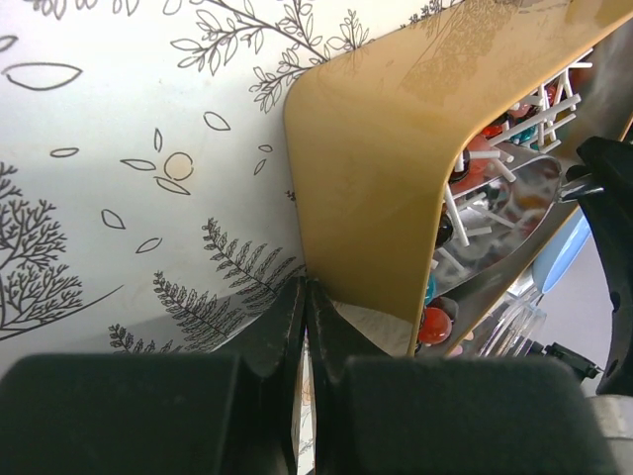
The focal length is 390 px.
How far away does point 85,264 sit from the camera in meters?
0.09

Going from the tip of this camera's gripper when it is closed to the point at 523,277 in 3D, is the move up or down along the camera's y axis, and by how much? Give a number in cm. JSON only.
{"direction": "down", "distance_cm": 3.0}

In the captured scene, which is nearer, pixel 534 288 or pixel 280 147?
pixel 280 147

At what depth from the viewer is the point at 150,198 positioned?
0.300ft

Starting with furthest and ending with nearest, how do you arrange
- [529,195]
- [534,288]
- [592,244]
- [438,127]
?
[592,244]
[534,288]
[529,195]
[438,127]

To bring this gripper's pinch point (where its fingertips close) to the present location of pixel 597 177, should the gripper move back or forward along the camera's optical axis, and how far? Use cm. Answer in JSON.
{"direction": "forward", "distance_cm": 2.4}

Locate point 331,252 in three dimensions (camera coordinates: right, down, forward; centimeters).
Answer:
(0.7, 0.4, 12.2)

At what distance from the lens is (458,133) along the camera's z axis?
0.07 meters

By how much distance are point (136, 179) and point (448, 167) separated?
0.07 metres

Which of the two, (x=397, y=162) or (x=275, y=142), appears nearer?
(x=397, y=162)

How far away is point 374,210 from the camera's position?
0.312 feet

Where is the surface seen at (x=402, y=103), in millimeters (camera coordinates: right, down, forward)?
(20, -30, 85)

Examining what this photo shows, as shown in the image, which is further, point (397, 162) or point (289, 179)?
point (289, 179)

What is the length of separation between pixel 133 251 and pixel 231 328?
0.05 metres

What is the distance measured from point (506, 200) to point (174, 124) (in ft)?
0.45

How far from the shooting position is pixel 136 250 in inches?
3.77

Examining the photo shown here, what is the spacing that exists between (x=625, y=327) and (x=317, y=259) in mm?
118

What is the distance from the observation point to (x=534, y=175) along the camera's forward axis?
160 mm

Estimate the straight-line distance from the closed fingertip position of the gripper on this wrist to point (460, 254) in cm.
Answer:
7.0

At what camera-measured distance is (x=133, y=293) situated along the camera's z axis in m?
0.10

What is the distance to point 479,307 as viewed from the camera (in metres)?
0.20

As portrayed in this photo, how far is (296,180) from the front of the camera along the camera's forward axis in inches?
4.55

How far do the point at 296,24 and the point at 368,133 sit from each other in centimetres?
3.6

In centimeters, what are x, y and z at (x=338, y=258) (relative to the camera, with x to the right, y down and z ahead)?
(0.9, 0.5, 12.1)

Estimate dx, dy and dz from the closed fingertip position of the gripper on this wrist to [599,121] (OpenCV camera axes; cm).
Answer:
(16.0, -8.3, 5.9)

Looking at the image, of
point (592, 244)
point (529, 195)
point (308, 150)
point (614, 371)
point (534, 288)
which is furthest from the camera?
point (592, 244)

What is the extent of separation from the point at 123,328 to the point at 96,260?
0.078 ft
